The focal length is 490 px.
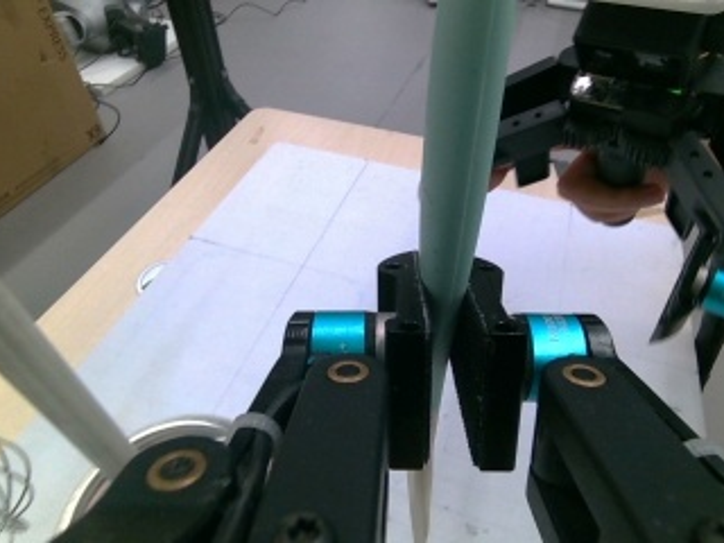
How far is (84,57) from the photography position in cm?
210.5

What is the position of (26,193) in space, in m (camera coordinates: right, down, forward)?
(-1.041, -0.243, 1.571)

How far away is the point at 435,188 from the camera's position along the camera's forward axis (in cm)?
8.2

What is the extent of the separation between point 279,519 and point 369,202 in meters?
0.527

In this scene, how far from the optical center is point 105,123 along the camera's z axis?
1.869 m

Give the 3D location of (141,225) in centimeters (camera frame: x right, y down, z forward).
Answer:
(-25.0, -5.3, 57.1)

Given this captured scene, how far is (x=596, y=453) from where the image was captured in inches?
2.15

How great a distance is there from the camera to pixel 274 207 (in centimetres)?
55.9

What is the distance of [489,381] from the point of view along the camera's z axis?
82mm

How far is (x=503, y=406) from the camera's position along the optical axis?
0.083 metres

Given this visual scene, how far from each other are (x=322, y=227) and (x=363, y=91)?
5.312 ft

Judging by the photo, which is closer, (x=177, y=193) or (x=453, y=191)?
(x=453, y=191)

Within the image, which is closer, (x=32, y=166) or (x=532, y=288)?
(x=532, y=288)

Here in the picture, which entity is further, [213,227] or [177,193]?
[177,193]

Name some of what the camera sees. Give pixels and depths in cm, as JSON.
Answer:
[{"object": "cream-bladed silicone spatula", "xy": [460, 145], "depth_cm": 7.5}]

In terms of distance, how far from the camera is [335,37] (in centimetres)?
236.4

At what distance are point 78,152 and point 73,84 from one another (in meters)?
0.220

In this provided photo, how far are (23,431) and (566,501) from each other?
1.425ft
